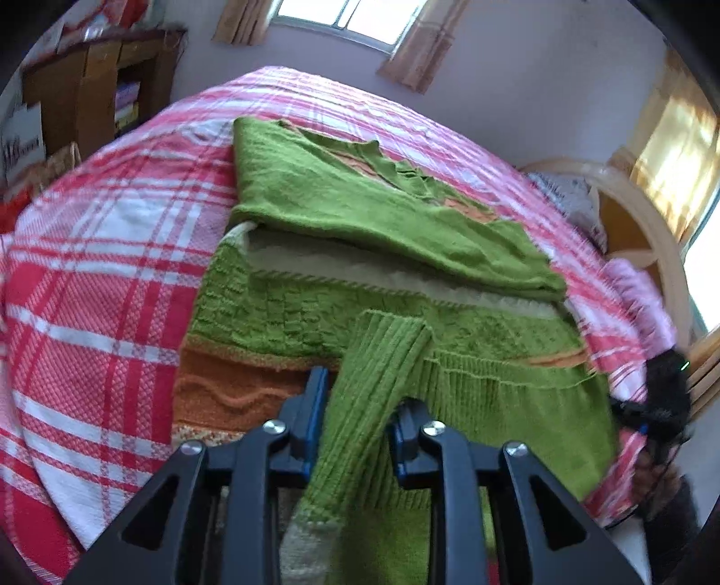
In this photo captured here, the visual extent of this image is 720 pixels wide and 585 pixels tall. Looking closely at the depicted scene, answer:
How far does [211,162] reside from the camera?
18.3cm

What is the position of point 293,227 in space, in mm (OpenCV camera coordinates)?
(-33, -45, 149)

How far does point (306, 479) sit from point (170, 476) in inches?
1.51

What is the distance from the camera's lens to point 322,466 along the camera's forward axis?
78mm

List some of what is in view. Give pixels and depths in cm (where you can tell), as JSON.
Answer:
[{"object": "green knitted sweater", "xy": [342, 212], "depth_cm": 17.6}, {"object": "curved headboard", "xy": [644, 225]}, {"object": "ribbed green sleeve cuff", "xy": [374, 356], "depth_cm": 10.4}]

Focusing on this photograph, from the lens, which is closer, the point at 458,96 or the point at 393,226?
the point at 393,226

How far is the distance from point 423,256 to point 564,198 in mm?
1586

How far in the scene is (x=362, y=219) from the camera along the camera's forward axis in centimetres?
18.0

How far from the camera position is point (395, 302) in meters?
0.167

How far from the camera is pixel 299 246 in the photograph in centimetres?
15.6

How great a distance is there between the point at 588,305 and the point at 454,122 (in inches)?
82.49

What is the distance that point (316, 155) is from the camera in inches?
8.80

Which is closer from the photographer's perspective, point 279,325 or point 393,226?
point 279,325

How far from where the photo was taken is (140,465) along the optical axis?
0.070 meters

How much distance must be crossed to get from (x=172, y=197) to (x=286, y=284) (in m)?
0.106

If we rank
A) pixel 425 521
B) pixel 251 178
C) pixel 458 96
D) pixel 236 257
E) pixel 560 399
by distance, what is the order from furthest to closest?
pixel 458 96
pixel 560 399
pixel 251 178
pixel 236 257
pixel 425 521

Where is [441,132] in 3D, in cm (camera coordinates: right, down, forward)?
(36.6, -70.6, 91.5)

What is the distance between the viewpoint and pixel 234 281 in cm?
12.0
